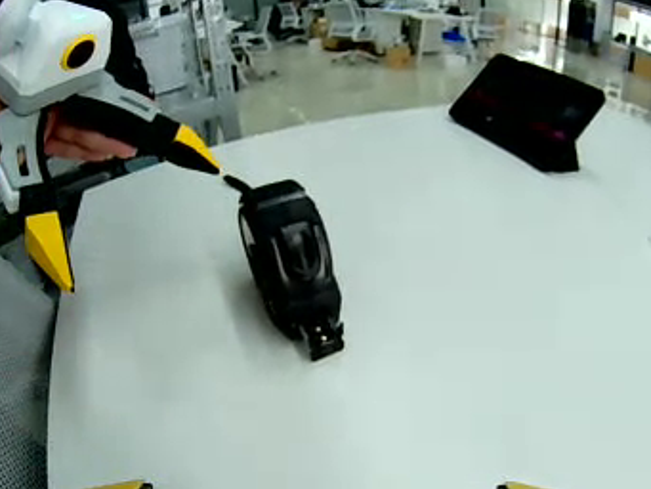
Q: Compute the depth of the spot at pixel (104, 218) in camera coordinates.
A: 16.3 inches
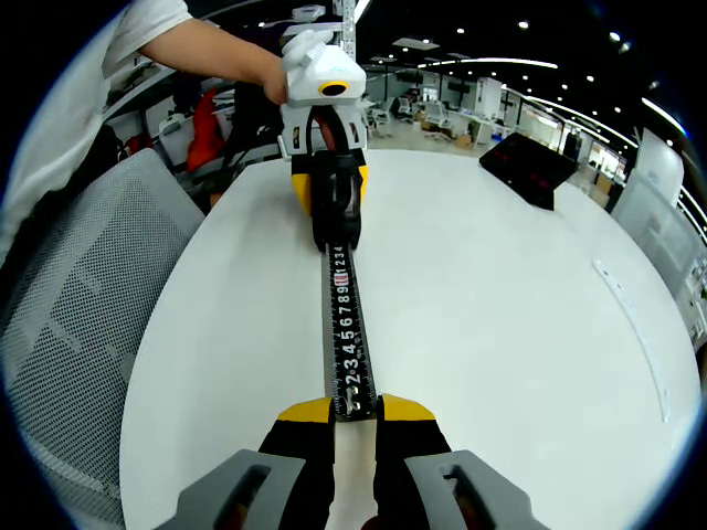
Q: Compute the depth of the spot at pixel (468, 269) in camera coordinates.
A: 8.3 inches
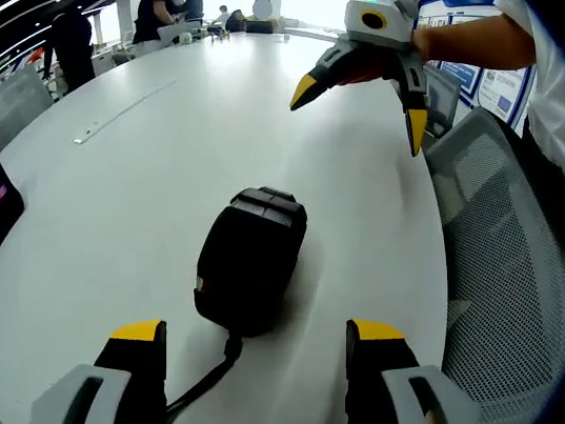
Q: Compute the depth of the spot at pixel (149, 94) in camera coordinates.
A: 15.9 inches
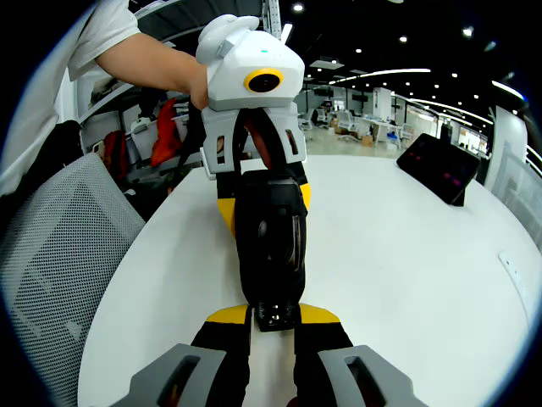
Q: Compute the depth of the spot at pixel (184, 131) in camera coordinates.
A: 39.0 inches
